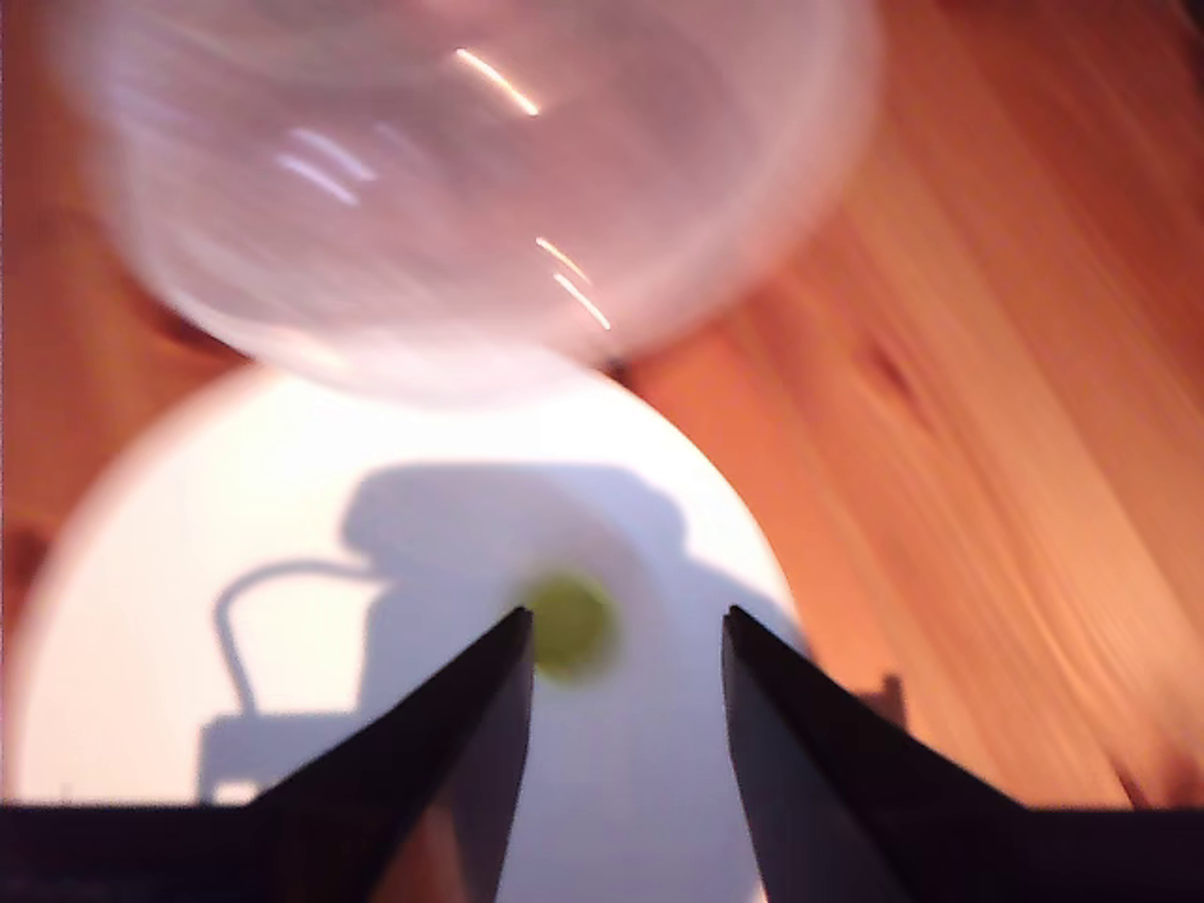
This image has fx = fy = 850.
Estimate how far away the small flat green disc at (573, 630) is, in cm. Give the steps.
Physical size ≈ 3.0 cm
Edge pixels: (562, 572), (583, 677)
Size in the image = sqrt((583 - 562)^2 + (677 - 572)^2) = 107 px
Distance = focal length * physical size / size in the image = 850 * 3.0 / 107 = 23.8 cm
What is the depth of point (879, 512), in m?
0.271
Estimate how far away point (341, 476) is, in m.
0.254
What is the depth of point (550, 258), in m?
0.295
